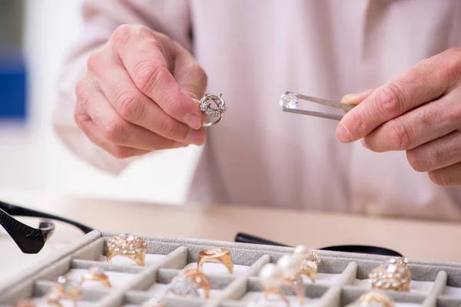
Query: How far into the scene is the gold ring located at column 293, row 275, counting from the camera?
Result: 50.2 cm
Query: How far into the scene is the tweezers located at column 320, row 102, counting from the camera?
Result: 63.2 cm
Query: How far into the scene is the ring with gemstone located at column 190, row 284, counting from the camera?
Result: 50.1 cm
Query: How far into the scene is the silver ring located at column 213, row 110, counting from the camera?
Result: 65.7 cm
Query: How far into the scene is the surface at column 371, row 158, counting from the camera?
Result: 87.2 cm
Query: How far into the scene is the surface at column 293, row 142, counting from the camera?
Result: 91.7 cm
